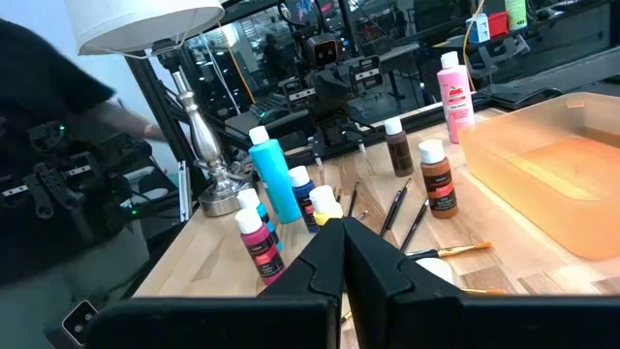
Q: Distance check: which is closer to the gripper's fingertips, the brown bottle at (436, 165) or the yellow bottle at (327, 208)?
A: yellow bottle
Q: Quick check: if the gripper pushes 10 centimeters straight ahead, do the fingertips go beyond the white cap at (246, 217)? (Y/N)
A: N
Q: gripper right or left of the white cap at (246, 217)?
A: right
